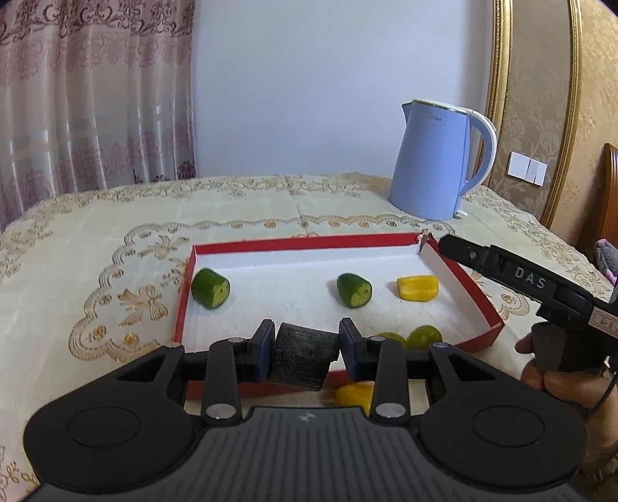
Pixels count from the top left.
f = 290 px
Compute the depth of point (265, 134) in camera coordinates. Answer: 46.4 inches
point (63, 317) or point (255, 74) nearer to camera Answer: point (63, 317)
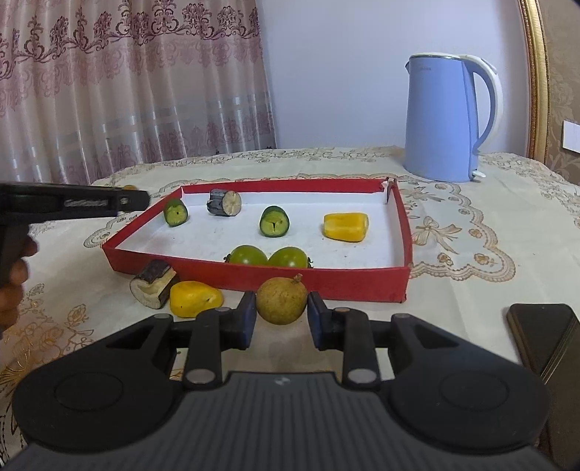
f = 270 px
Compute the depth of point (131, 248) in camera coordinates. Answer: 12.1 inches
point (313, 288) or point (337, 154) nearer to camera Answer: point (313, 288)
